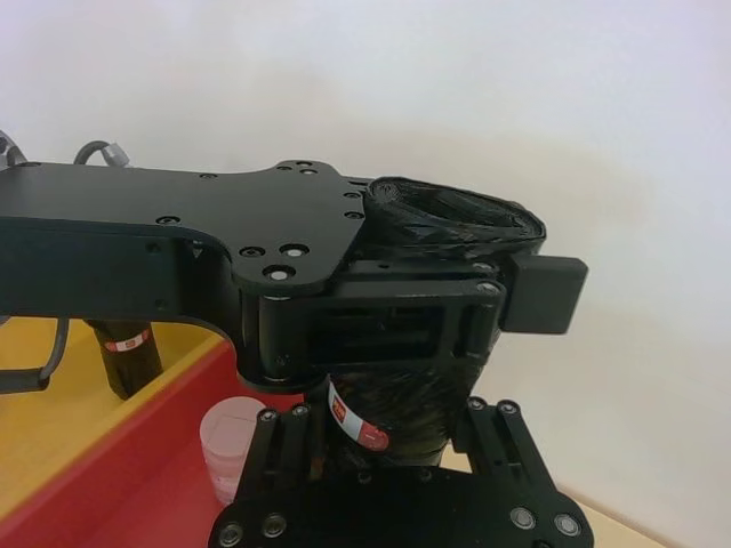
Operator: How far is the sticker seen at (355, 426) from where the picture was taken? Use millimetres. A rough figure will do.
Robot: 129
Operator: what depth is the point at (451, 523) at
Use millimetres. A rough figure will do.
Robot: 98
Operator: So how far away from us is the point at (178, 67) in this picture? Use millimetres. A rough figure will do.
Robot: 309
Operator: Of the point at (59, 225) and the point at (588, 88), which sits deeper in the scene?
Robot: point at (588, 88)
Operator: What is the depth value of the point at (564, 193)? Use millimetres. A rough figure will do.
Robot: 223
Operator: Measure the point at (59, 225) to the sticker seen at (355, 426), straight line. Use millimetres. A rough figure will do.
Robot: 89
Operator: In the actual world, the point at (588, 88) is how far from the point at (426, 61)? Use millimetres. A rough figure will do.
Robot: 79
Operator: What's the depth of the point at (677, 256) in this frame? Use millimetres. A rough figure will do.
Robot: 210
